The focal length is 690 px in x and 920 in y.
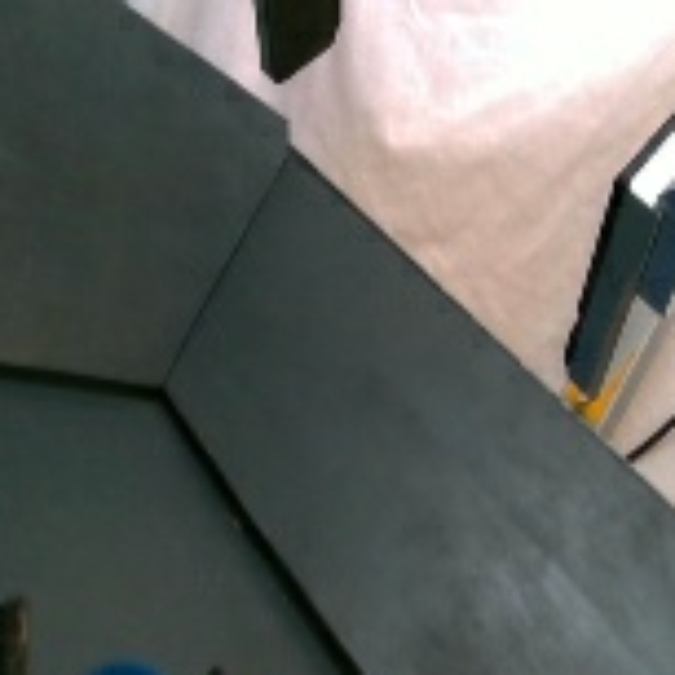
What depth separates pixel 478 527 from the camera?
16.45 inches

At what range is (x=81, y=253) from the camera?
1.454 feet

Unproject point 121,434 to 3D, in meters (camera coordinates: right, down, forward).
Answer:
(-0.131, 0.044, 0.432)

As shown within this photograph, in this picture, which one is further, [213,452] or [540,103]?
[540,103]

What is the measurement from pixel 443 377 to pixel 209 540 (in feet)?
0.584

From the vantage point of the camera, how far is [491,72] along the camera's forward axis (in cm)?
61.0

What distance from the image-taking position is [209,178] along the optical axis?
54.3 centimetres

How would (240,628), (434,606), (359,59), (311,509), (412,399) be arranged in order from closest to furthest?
1. (240,628)
2. (434,606)
3. (311,509)
4. (412,399)
5. (359,59)

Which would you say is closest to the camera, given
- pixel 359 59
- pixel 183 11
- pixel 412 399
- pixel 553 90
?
pixel 412 399

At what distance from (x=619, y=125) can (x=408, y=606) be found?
34.0cm

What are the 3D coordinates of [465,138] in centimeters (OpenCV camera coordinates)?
(11.5, -13.4, 61.2)

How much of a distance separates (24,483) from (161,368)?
146 mm

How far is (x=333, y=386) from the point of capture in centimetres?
48.1

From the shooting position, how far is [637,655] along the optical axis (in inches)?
14.65

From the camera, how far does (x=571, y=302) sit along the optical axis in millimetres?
555

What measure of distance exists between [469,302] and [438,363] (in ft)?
0.411

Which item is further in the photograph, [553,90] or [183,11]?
[183,11]

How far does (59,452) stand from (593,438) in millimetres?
326

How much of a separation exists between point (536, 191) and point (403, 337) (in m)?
0.167

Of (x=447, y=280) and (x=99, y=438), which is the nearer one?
(x=99, y=438)

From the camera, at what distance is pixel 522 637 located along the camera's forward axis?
381 millimetres

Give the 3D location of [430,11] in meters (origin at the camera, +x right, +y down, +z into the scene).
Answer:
(0.090, -0.237, 0.658)

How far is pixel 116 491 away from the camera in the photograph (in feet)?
1.275
